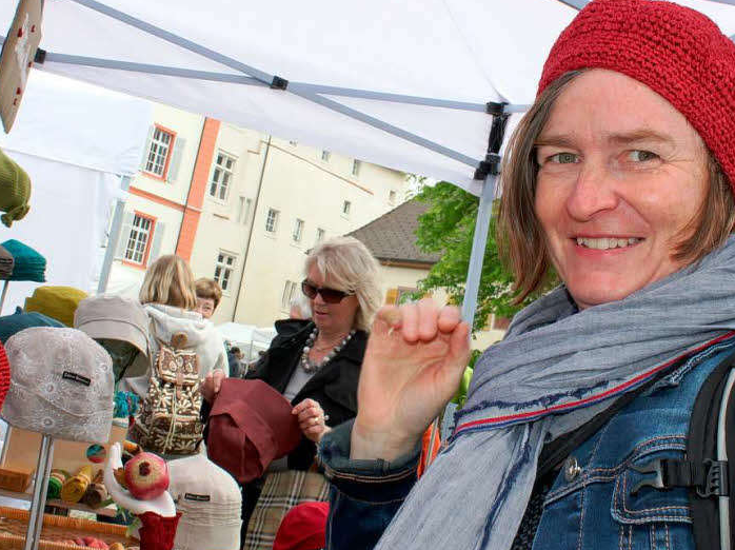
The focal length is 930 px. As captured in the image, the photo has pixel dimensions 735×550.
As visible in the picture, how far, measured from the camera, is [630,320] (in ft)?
3.80

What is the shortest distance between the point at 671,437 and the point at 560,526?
159 millimetres

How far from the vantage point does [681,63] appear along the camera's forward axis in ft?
3.89

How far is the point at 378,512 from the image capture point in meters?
1.39

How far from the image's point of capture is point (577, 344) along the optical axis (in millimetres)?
1192

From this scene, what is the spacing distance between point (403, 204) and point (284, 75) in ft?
102

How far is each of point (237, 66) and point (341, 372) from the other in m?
2.06

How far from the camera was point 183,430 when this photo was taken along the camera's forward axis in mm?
3274

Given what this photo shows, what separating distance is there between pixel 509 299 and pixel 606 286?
40 cm

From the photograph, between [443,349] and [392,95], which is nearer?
[443,349]

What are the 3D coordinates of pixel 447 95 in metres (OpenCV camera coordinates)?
(0.42, -0.96, 5.05)

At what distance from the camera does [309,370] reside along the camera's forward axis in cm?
376

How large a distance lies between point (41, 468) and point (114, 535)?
1.26 meters

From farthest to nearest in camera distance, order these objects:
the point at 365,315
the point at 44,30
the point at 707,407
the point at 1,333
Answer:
the point at 44,30 → the point at 365,315 → the point at 1,333 → the point at 707,407

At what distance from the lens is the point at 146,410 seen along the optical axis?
328 cm

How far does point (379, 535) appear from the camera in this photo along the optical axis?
1.40 m

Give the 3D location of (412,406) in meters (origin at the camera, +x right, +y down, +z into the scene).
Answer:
(0.06, 0.19, 1.35)

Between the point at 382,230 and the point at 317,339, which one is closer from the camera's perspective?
the point at 317,339

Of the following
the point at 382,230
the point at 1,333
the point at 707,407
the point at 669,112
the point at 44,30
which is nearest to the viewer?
the point at 707,407

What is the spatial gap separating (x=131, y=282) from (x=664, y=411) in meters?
10.8

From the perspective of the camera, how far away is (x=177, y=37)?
4743 mm

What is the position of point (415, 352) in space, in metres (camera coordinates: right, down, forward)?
(0.07, 0.11, 1.39)

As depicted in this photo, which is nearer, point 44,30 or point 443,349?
point 443,349
